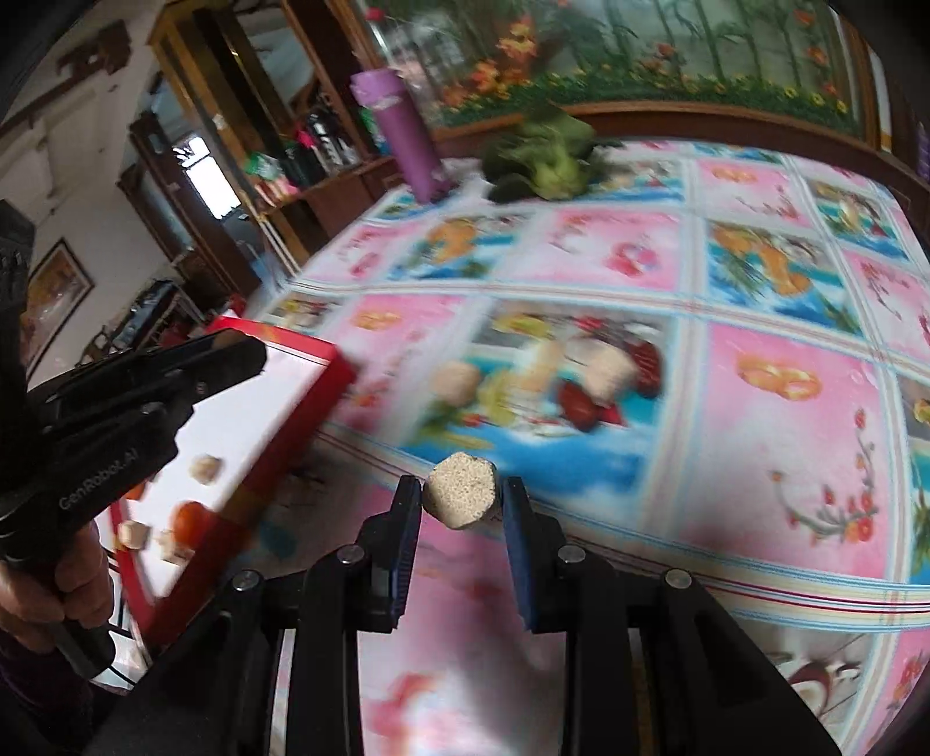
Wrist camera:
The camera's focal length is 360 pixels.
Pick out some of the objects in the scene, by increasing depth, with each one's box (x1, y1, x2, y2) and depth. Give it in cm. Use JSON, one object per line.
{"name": "beige cube", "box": [423, 452, 498, 530], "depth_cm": 11.7}
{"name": "beige cube", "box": [580, 341, 638, 405], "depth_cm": 14.6}
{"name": "orange ball", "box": [171, 501, 213, 550], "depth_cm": 17.3}
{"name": "beige cube", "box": [431, 361, 482, 408], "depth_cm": 18.9}
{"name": "beige cube", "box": [189, 454, 223, 485], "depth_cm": 21.7}
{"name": "red and white box", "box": [109, 318, 356, 647], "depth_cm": 24.6}
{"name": "purple thermos bottle", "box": [351, 68, 452, 204], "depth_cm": 33.1}
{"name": "wooden cabinet", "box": [300, 157, 403, 238], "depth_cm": 137.7}

